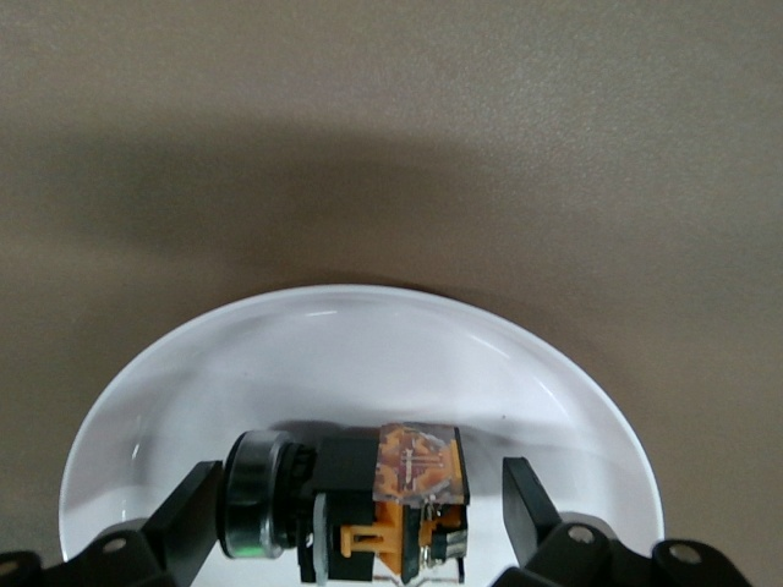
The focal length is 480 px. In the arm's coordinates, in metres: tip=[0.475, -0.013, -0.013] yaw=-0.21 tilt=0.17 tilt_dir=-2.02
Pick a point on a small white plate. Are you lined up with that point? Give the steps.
Small white plate: pixel (367, 355)
Going straight down, the gripper lands at: (363, 467)
Gap right in the image ≈ 0.003 m
Gap up in the image ≈ 0.047 m
Image right, in the arm's axes = (cos(yaw), sin(yaw)) = (cos(-0.21), sin(-0.21)) = (0.978, -0.208)
Image up, in the arm's axes = (-sin(yaw), cos(yaw)) = (0.208, 0.978)
Move = gap right × image right + gap up × image up = 0.003 × (0.978, -0.208) + 0.047 × (0.208, 0.978) = (0.013, 0.045) m
Goal = tip + move = (0.475, -0.013) + (0.013, 0.045) = (0.488, 0.032) m
Length of the move = √(0.013² + 0.045²) = 0.047 m
Lined up (within 0.02 m)? 0.047 ≥ 0.02, so no
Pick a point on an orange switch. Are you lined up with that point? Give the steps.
Orange switch: pixel (392, 491)
Going straight down, the gripper lands at: (363, 467)
Gap right in the image ≈ 0.011 m
Gap up in the image ≈ 0.023 m (measured parallel to the ground, though from here the point appears below the landing spot)
Image right, in the arm's axes = (cos(yaw), sin(yaw)) = (cos(-0.21), sin(-0.21)) = (0.978, -0.208)
Image up, in the arm's axes = (-sin(yaw), cos(yaw)) = (0.208, 0.978)
Move = gap right × image right + gap up × image up = 0.011 × (0.978, -0.208) + 0.023 × (0.208, 0.978) = (0.016, 0.020) m
Goal = tip + move = (0.475, -0.013) + (0.016, 0.020) = (0.491, 0.007) m
Length of the move = √(0.016² + 0.020²) = 0.026 m
Lined up (within 0.02 m)? 0.026 ≥ 0.02, so no
